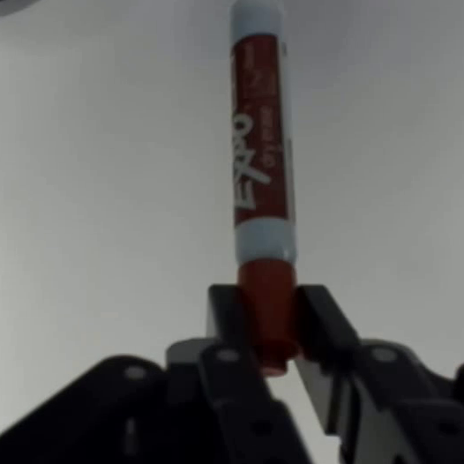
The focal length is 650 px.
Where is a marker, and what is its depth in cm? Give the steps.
Location: (262, 124)
Endpoints: (233, 186), (291, 183)
Apparent span = √((291 − 233)² + (186 − 183)²) = 58 px
Real span ≈ 1.6 cm
Distance = focal length × real span ÷ apparent span = 650 × 1.6 ÷ 58 = 17.9 cm
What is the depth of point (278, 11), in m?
0.21
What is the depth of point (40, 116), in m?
0.29
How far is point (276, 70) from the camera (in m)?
0.19
